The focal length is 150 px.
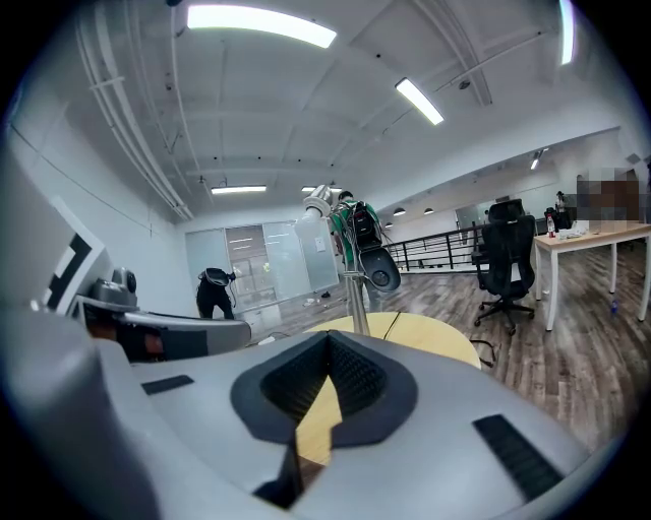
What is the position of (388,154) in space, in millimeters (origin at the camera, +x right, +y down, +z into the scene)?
(1778, -2906, 3788)

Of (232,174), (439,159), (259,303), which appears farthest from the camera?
(259,303)

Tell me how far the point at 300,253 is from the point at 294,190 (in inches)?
86.17

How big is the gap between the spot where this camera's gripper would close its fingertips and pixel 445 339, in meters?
0.458

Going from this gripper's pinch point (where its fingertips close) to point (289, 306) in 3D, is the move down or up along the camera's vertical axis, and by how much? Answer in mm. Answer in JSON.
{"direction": "down", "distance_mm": 1225}

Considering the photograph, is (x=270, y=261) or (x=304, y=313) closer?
(x=304, y=313)

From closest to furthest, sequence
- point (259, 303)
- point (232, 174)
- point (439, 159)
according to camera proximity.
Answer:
point (439, 159) < point (232, 174) < point (259, 303)

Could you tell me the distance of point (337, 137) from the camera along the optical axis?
323.2 centimetres

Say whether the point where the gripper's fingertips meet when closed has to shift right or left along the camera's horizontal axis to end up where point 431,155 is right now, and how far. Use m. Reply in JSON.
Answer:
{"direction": "right", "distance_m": 2.530}

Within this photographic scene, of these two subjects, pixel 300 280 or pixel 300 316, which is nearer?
pixel 300 316

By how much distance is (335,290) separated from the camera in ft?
14.340

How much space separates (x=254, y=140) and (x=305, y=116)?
4.101 feet

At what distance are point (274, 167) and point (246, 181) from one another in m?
1.005

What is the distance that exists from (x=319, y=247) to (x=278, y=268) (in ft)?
5.301

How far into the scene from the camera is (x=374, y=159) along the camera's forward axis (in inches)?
163.52

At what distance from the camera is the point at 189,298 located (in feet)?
10.242

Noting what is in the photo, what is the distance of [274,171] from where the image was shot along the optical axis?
12.140ft

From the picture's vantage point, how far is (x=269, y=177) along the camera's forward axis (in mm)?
4090

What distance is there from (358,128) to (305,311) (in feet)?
14.203

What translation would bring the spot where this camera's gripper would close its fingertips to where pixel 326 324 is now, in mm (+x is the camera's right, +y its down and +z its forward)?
(5, 262, 557)

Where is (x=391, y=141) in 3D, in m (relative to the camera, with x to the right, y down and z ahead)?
(1.700, -2.995, 3.311)

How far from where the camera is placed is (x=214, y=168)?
114.77 inches

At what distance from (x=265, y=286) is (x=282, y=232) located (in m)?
1.756

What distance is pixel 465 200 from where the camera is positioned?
4.183 meters

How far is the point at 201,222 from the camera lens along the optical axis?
11.683ft

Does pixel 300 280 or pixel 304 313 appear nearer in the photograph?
pixel 304 313

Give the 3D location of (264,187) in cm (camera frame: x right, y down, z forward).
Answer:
(-145.5, -161.8, 332.5)
